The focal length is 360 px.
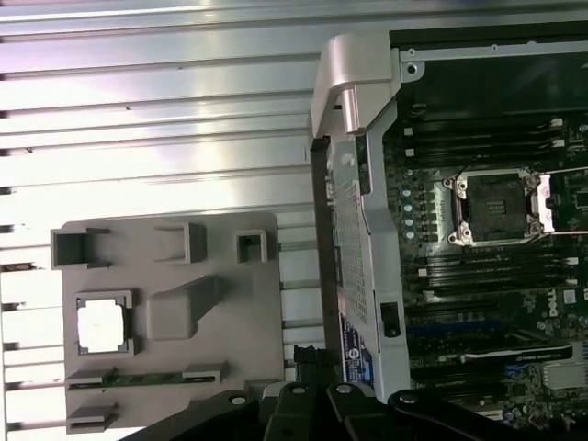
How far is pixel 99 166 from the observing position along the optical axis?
0.37 m

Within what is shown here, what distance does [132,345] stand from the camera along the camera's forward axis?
1.148 feet

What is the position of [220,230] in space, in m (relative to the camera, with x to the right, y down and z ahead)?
(-0.075, 0.005, 0.369)

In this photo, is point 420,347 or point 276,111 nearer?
point 420,347

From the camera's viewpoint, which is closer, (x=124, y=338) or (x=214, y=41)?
(x=124, y=338)

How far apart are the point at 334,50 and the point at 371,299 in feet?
0.49

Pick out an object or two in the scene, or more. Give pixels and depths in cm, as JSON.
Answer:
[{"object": "fixture plate", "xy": [231, 294], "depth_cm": 36.7}, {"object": "cpu", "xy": [102, 323], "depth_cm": 34.7}]

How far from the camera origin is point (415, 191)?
1.184 feet

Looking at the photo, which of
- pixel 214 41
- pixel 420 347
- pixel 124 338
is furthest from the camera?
pixel 214 41

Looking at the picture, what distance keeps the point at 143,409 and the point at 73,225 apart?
0.20 m

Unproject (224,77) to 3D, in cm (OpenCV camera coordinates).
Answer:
(-7.3, -15.5, 38.0)

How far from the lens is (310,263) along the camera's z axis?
1.232 ft

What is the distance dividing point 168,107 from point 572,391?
1.645ft

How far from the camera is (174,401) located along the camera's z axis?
361mm

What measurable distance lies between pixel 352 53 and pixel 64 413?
423 millimetres

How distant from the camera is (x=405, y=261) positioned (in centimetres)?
35.9

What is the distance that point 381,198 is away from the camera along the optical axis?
0.22m

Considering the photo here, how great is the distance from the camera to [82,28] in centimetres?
37.8
